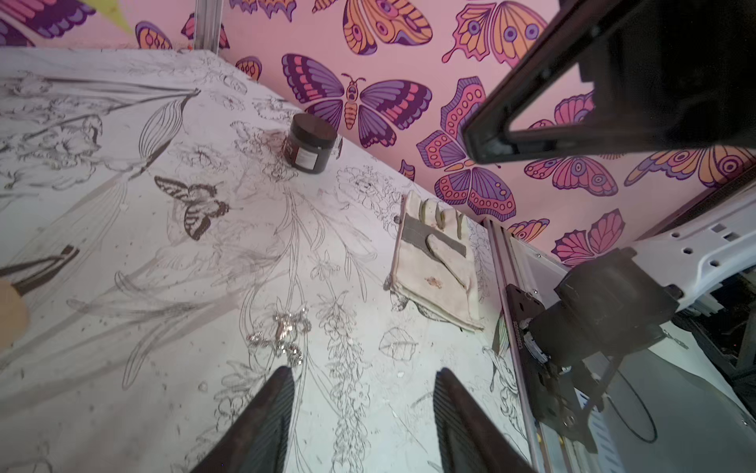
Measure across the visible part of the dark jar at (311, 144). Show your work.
Actual size ~ 6.5 cm
Edges: (287, 135), (330, 152)
Apparent size = sqrt((330 - 287)**2 + (152 - 135)**2) = 46 px
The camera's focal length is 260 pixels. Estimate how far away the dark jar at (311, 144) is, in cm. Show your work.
Distance = focal length * actual size / apparent size = 260 * 6.5 / 46 = 36.7 cm
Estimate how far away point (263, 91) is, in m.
0.549
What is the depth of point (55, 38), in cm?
37.3
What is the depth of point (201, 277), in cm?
23.3
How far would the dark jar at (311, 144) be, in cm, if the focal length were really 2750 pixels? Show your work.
Distance = focal length * actual size / apparent size = 2750 * 6.5 / 46 = 388.6 cm
